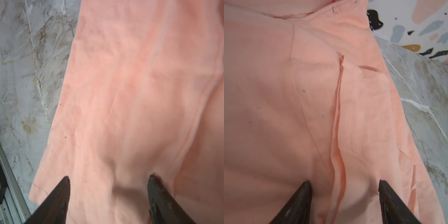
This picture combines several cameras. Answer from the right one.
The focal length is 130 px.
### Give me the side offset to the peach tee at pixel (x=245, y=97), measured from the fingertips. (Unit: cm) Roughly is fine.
7 cm to the left

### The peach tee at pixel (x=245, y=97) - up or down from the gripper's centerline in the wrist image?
up

